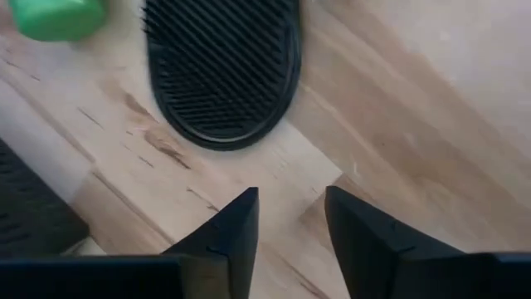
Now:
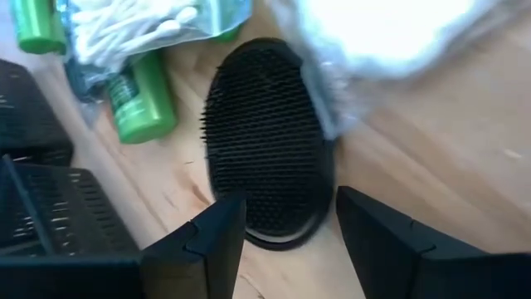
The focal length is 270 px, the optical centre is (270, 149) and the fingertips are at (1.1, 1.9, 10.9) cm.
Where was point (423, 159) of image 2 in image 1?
[377, 45]
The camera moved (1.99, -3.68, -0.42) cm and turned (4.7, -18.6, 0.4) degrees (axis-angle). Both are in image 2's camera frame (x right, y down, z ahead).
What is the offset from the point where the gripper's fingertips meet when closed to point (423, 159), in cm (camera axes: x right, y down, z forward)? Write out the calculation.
In image 1: (377, 45)
Lens distortion: small
With the camera's turn undone = (377, 45) rotated by (-4.7, 18.6, -0.4) degrees = (491, 50)
Shift in y = 50 - 159 = -109 px
Pixels from centre = 50 - 149 = -99 px
Depth = (focal length · move down - pixels from centre · move ahead) / shift = (270 · (-3.68) - (-99) · (-0.42)) / (-109) = (-993.6 - 41.58) / (-109) = -1035.18 / (-109) = 9.5 cm
Right of the camera = (x - centre x) · depth / focal length = (423 - 270) · 9.5 / 270 = 5.4 cm
Down from the camera = (y - centre y) · depth / focal length = (159 - 149) · 9.5 / 270 = 0.4 cm
From the fingertips = (right, down, depth) - fingertips = (5.4, 0.4, 9.5) - (1.1, 1.9, 10.9) = (4.3, -1.5, -1.4) cm
Between the fingers? no
